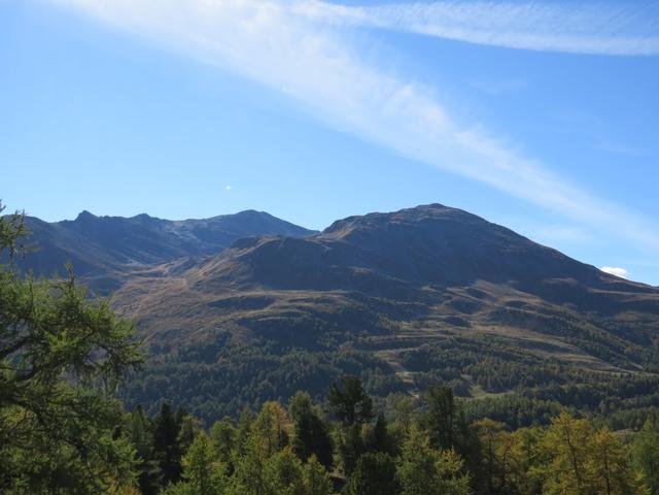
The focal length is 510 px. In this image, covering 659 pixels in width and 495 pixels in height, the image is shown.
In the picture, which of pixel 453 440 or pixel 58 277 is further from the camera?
pixel 453 440

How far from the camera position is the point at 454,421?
73312mm

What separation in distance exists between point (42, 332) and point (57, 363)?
1.05 m

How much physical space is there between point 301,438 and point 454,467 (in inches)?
1017

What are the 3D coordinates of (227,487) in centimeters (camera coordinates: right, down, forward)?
(-783, 1829, 3888)

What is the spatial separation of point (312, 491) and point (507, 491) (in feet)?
127

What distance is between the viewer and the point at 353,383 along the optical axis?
73938mm

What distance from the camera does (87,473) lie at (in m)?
15.8

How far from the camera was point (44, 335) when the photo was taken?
15.4 meters

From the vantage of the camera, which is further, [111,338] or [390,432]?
[390,432]

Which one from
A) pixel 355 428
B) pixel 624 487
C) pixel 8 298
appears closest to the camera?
pixel 8 298

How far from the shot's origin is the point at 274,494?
45656 millimetres

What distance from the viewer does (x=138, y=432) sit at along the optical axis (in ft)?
207

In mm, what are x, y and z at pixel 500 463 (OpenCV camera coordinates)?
(24806, 31212, 73625)

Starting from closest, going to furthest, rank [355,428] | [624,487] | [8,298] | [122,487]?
[8,298]
[122,487]
[624,487]
[355,428]

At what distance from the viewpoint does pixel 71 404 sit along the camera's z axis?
15.9 meters

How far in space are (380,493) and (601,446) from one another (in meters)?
22.2

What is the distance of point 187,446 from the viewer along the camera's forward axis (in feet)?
228

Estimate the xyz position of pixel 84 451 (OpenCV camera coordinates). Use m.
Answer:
(-7.52, 6.25, 15.65)

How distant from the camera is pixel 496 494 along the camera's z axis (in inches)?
2869

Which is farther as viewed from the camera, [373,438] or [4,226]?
[373,438]

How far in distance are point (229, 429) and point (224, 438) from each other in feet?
5.24

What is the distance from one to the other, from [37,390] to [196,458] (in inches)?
962
